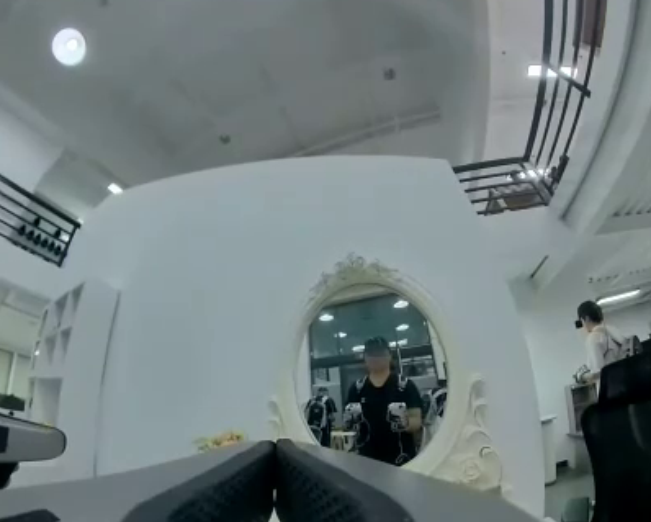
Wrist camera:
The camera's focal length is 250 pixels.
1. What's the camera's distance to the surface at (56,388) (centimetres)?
93.4 centimetres
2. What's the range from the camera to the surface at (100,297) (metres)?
1.225 metres
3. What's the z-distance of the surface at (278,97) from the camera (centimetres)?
421.7 centimetres
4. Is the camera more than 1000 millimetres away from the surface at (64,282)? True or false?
True
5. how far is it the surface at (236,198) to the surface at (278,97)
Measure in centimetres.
389.1 centimetres
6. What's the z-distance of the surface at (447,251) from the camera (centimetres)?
83.8 centimetres
